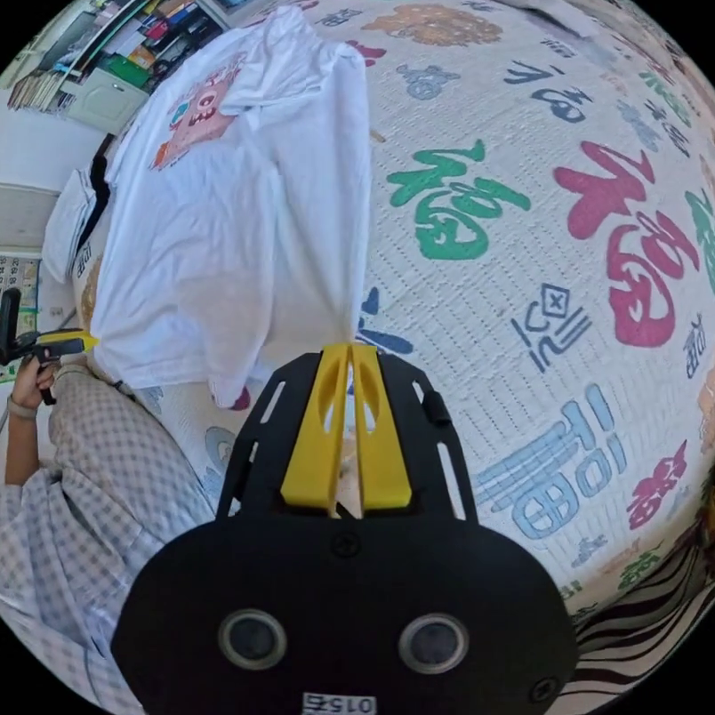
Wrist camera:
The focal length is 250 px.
Can you tell if point 460,174 is more than 300 millimetres away from the camera? (Y/N)

N

Report the depth value at point 301,462. I need it in mm. Tell me briefly.

Estimated at 66 millimetres.

Taking depth into account, what's the distance between point 301,462 and point 460,174? I need it in mm. Tell me briefly.

approx 181 millimetres

How much distance separates the camera from point 326,153? I need it in mm. Answer in a sentence.

It's 145 millimetres away.

Check: point 558,374 nearer than 320 millimetres to camera? (Y/N)

Y

From the viewpoint of this shot, is point 228,243 under 310 millimetres away? (Y/N)

Y

Depth reading at point 515,461? I need it in mm. Tell me briefly.

Around 149 millimetres.

Is the camera more than 300 millimetres away from point 306,333? (Y/N)

N

